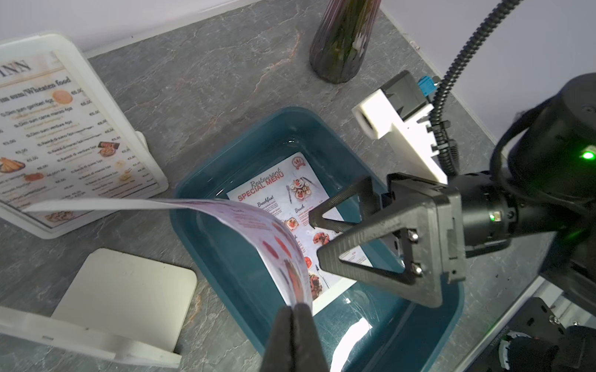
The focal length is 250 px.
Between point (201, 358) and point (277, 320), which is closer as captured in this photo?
point (277, 320)

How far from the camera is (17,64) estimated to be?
190mm

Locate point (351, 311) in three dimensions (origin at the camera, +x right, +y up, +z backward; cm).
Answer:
(7.7, -17.1, -37.2)

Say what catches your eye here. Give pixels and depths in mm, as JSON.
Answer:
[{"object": "white plastic wedge-backed menu holder", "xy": [125, 291], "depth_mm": 324}]

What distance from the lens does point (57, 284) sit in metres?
0.317

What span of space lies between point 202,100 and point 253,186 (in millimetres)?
179

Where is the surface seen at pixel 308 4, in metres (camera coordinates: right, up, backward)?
(0.023, 0.385, -0.556)

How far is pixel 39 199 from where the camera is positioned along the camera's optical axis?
28.1 cm

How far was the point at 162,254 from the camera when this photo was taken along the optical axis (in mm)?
351

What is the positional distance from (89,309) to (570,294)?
18.71 inches

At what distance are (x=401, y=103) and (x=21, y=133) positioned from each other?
1.117 ft

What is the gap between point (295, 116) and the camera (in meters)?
0.387

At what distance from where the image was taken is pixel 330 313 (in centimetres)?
36.5

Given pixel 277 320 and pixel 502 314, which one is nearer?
pixel 277 320

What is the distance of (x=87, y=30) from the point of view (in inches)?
16.19

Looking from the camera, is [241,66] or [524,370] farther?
[241,66]

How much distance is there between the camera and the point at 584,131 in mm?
135

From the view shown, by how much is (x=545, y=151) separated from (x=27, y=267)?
0.540 metres
